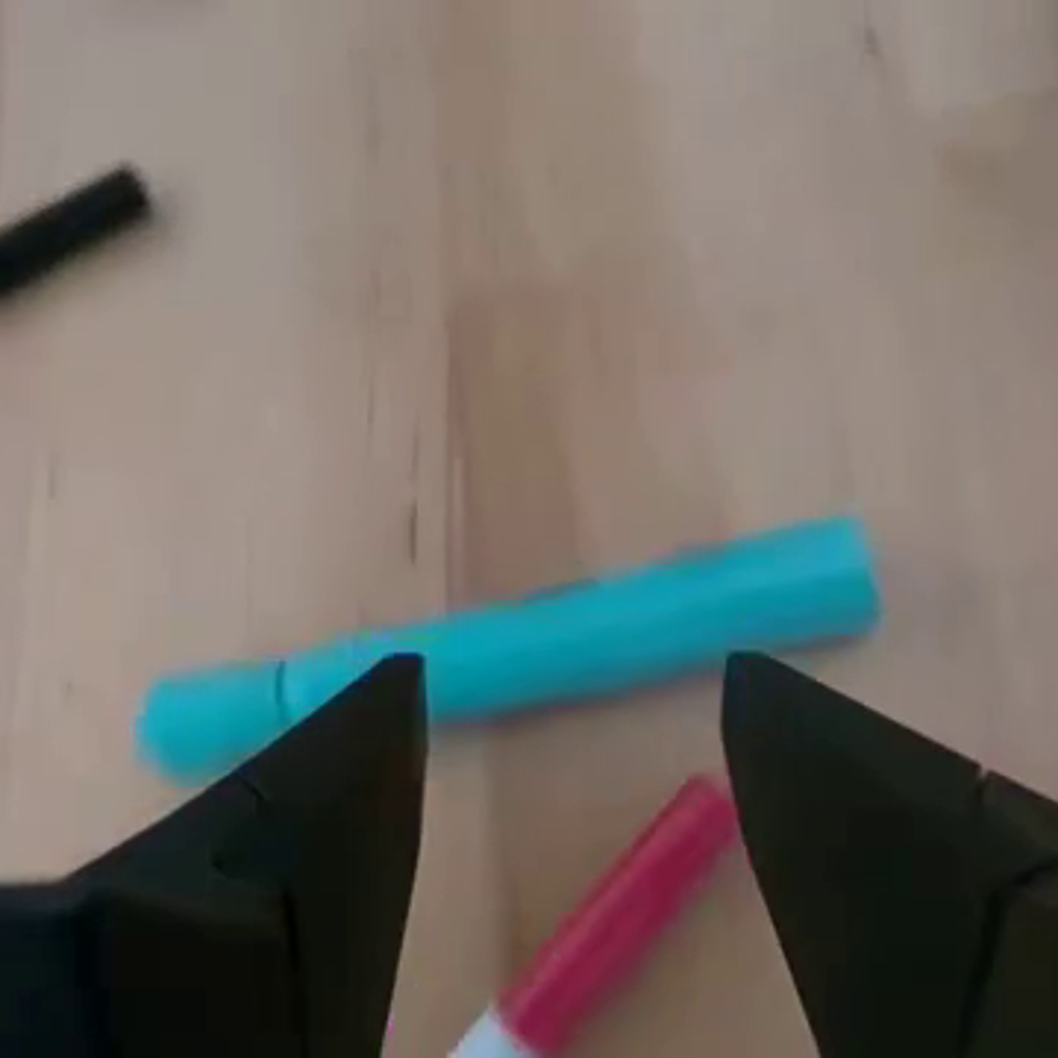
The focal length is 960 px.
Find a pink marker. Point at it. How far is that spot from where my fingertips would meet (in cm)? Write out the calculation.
Where the fingertips would meet: pixel (583, 703), depth ~ 11.0 cm
Pink marker: pixel (595, 950), depth ~ 14.4 cm
Forward = object depth - fingertip depth = 14.4 - 11.0 = 3.4 cm
Right of the fingertips ~ 0.5 cm
Down from the fingertips ~ 4.4 cm
Distance = sqrt(forward**2 + right**2 + down**2) = sqrt(3.4**2 + 0.5**2 + 4.4**2) = 5.6 cm
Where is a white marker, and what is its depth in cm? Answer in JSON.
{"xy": [98, 210], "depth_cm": 20.8}
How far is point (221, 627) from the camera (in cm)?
17.8
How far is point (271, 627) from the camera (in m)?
0.17
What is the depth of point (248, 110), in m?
0.21
